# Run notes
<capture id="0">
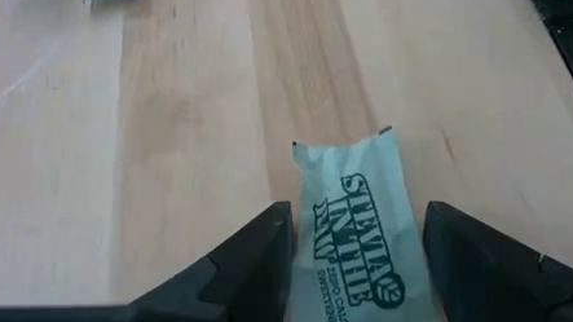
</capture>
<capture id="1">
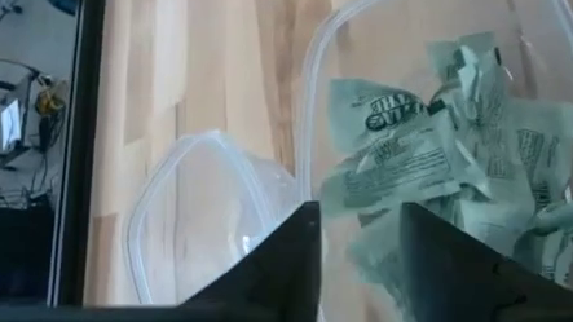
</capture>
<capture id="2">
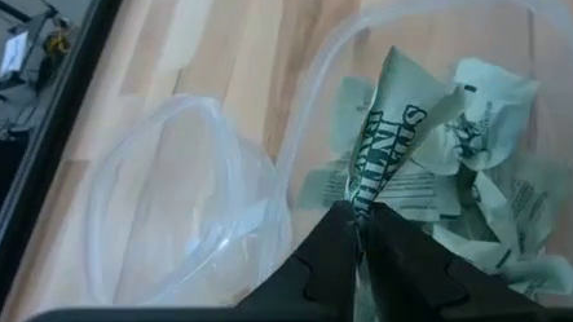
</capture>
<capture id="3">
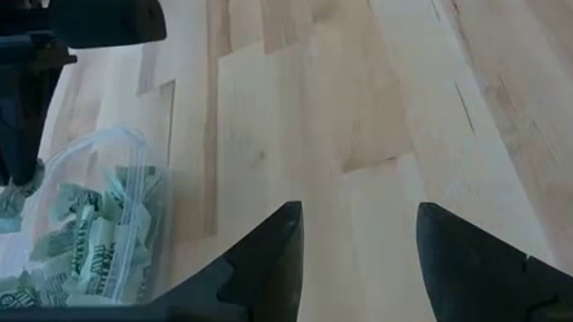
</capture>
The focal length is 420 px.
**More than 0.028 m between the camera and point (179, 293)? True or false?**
true

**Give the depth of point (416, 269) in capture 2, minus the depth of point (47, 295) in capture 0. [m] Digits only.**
-0.038

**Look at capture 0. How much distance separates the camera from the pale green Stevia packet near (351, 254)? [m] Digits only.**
0.097

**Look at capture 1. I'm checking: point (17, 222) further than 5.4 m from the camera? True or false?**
false

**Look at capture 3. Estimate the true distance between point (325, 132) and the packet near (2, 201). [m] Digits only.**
0.189

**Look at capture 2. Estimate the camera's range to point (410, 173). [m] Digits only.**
0.134

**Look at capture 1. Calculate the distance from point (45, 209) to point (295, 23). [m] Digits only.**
2.502

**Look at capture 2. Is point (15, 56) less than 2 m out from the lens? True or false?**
false

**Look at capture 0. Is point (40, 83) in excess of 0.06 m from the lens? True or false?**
true

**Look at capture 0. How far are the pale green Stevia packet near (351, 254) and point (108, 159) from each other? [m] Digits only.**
0.070

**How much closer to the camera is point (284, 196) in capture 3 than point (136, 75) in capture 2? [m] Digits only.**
0.084

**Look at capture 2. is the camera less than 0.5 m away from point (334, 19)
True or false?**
true

